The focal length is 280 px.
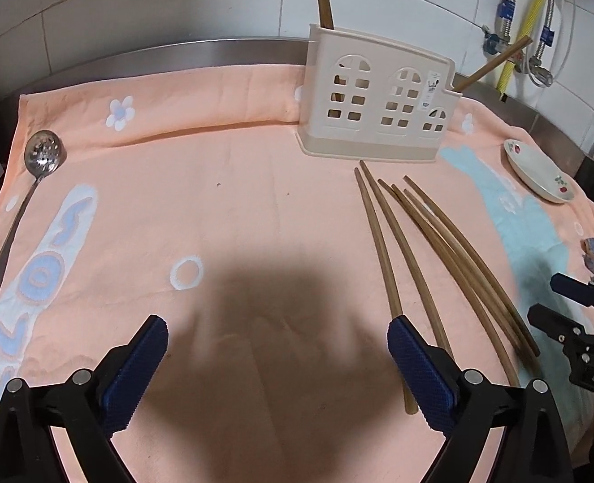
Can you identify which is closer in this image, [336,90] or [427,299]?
[427,299]

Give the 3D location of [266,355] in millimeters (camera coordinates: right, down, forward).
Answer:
(-17, 67, 153)

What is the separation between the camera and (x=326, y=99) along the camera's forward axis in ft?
0.829

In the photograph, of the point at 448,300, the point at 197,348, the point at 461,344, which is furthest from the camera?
the point at 448,300

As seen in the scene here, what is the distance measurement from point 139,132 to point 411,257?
33.1 centimetres

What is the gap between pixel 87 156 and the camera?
0.868 feet

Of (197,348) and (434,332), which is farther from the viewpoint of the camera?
(434,332)

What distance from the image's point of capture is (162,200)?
22.7 centimetres

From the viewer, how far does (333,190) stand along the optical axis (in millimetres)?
262

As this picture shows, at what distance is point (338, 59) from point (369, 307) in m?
0.219

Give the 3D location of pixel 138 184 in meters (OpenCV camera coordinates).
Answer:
(-0.156, -0.057, 0.238)

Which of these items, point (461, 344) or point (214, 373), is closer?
point (214, 373)

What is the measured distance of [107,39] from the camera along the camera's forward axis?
0.719 ft

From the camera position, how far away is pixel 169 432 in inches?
4.41

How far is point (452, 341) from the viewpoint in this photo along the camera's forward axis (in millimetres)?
170

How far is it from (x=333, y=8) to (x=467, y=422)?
1.368ft

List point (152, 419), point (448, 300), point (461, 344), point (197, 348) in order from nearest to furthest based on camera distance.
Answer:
point (152, 419), point (197, 348), point (461, 344), point (448, 300)

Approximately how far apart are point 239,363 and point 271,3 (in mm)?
385

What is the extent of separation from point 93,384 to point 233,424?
0.091 meters

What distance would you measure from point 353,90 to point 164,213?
0.215 m

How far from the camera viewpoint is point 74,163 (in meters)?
0.255

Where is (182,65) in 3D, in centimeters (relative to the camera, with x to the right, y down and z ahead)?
(-13.5, -21.4, 26.4)

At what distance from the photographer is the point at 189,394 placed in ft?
0.425
